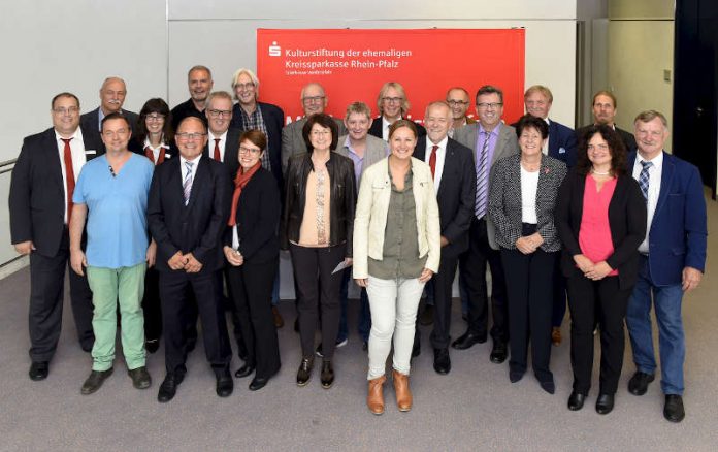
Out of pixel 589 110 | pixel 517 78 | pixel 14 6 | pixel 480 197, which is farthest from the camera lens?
pixel 589 110

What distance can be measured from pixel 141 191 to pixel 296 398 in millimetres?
1455

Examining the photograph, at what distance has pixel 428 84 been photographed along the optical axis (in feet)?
18.6

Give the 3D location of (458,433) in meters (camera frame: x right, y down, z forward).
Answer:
(0.50, 1.05, 3.64)

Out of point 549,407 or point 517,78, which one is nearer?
point 549,407

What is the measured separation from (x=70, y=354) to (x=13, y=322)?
96 cm

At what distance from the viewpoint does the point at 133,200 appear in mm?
3994

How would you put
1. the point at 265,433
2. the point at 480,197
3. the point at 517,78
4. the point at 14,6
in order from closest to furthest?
the point at 265,433, the point at 480,197, the point at 517,78, the point at 14,6

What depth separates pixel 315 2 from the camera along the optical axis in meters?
6.10

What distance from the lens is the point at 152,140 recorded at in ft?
15.0

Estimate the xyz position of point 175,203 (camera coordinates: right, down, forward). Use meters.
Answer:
(-1.00, -0.12, 3.92)

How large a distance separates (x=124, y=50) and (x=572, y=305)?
509cm

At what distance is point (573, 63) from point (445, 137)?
221cm

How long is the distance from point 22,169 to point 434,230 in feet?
7.99

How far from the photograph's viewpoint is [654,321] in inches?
213

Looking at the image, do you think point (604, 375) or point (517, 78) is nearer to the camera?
point (604, 375)

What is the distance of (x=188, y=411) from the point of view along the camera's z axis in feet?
12.8

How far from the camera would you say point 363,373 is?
14.5 feet

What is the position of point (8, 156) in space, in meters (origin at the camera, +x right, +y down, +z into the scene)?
(-3.66, -0.73, 7.51)

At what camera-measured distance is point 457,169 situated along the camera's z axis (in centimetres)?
432

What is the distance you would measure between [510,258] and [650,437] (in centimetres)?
119

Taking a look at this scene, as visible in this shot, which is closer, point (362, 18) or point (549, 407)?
point (549, 407)

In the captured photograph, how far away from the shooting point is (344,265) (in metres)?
4.20
